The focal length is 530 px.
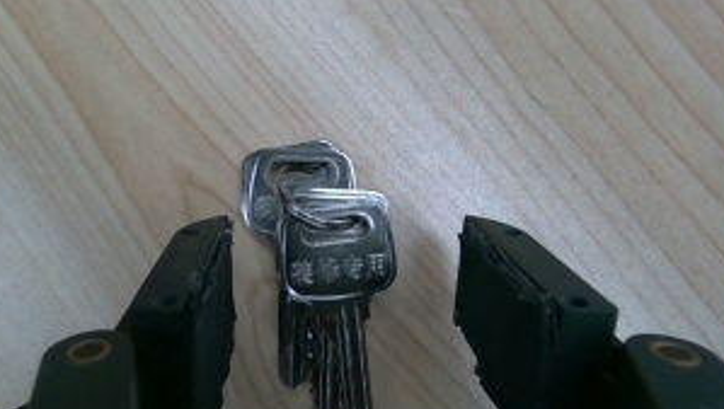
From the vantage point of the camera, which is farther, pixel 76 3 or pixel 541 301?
pixel 76 3

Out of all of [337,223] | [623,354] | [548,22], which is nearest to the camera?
[623,354]

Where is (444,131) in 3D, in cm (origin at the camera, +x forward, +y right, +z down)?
(12.5, 1.8, -1.7)

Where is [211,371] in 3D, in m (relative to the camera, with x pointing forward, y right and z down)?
(0.078, -0.023, 0.026)

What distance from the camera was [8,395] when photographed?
110 mm

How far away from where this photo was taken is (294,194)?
0.360 ft

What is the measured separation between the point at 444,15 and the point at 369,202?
0.165 feet

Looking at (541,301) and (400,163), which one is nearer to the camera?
(541,301)

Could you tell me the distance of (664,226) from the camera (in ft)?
0.414

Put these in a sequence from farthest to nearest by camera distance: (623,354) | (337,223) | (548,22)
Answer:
(548,22) > (337,223) > (623,354)

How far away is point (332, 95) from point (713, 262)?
93 mm

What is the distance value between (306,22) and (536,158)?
6.2 cm

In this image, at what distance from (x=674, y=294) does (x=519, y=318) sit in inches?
2.56

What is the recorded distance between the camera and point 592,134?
0.418ft

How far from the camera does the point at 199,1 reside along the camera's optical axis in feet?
0.406

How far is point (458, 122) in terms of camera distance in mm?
125

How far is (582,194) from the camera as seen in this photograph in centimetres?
12.6

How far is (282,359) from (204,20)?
0.266ft

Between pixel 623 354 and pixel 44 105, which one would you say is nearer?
pixel 623 354

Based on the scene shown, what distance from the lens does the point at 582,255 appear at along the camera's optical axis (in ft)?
0.407

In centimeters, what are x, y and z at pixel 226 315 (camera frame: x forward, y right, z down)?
(8.8, -2.3, 1.9)

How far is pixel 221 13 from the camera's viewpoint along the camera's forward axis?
12.4cm

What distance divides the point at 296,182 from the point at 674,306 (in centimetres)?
8.9
